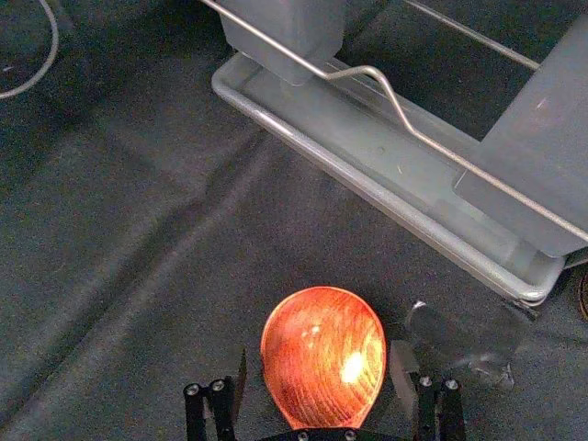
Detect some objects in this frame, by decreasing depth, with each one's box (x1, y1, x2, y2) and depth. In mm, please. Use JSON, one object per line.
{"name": "gray plastic tray", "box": [212, 53, 564, 304], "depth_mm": 231}
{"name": "clear plastic piece", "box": [406, 301, 524, 390], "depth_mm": 190}
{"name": "clear plastic piece", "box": [218, 0, 345, 85], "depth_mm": 174}

